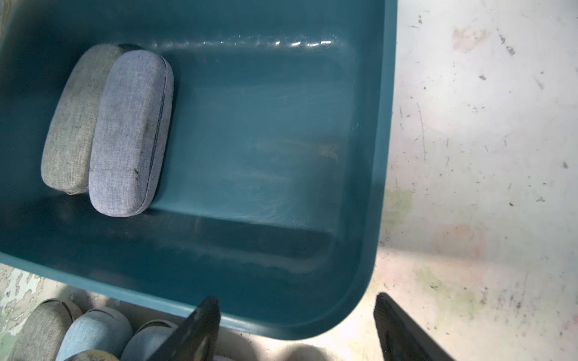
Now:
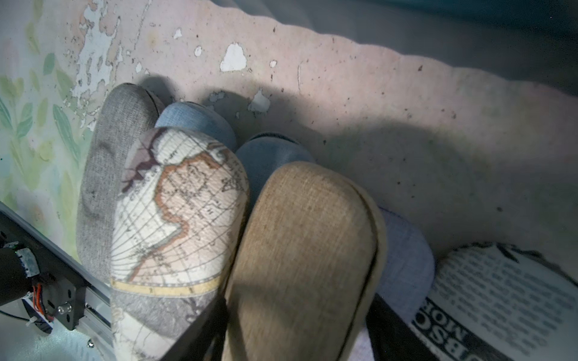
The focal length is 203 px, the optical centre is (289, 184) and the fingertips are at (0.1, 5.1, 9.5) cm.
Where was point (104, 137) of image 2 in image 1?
[21, 354]
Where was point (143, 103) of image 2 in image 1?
[59, 318]
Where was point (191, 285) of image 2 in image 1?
out of view
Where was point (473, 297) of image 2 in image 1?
out of view
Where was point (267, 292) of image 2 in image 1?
out of view
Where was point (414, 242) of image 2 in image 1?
out of view
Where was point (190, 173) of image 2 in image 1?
out of view
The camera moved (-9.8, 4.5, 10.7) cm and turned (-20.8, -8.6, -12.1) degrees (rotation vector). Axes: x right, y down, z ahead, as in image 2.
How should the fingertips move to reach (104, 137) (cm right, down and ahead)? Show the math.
Same point in image 1: (21, 354)
Lens distortion: small, but non-square pixels can throw off triangulation
Depth ≈ 14.9 cm
Right of the camera ≈ -13.6 cm
Down from the camera ≈ -3.3 cm
From the fingertips = (right, down, depth) - fingertips = (-13.6, -3.3, 14.9) - (0.1, 5.1, 9.5) = (-13.7, -8.4, 5.4) cm
Would closing now pinch that exact spot? no
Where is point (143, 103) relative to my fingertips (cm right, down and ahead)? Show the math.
Same point in image 1: (59, 318)
Lens distortion: small, but non-square pixels can throw off triangulation
Depth ≈ 14.1 cm
Right of the camera ≈ -10.2 cm
Down from the camera ≈ -5.3 cm
From the fingertips = (right, down, depth) - fingertips = (-10.2, -5.3, 14.1) - (0.1, 5.1, 9.5) = (-10.3, -10.4, 4.6) cm
Would closing now pinch that exact spot? no
